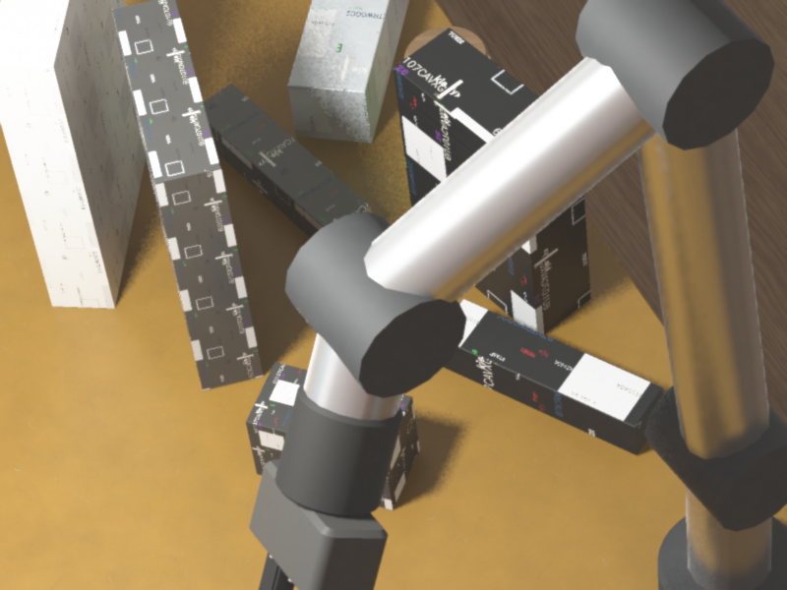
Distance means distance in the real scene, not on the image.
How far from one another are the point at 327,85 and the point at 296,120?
56 millimetres

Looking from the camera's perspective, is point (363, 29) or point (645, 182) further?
point (363, 29)

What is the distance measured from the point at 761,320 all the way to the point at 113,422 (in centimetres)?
116.4

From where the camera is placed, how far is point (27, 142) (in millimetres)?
2561

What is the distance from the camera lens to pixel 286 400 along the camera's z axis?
100.61 inches

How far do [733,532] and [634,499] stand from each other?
0.185 metres

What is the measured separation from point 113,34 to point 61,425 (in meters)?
0.332

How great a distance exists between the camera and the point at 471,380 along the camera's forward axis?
264.3cm

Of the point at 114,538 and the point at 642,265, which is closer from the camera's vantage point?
the point at 114,538

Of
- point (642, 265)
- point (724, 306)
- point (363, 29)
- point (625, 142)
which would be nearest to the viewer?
point (625, 142)

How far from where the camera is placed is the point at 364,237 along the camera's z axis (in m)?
2.113

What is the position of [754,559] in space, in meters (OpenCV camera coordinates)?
(0.274, 0.201, 2.420)

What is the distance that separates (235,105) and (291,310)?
213 millimetres

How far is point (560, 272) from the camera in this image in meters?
2.625

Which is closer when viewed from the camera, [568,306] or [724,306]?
[724,306]

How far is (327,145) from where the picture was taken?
2819 mm

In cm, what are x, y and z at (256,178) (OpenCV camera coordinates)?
(-12.0, -10.2, 277.8)

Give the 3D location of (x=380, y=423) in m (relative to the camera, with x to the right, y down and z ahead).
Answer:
(-0.009, 0.086, 2.129)

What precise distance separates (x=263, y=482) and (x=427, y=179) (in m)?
0.511

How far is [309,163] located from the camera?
2758mm

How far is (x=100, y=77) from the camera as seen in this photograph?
8.679ft

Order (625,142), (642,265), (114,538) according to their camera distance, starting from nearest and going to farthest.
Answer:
(625,142) → (114,538) → (642,265)

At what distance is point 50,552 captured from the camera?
257.5cm
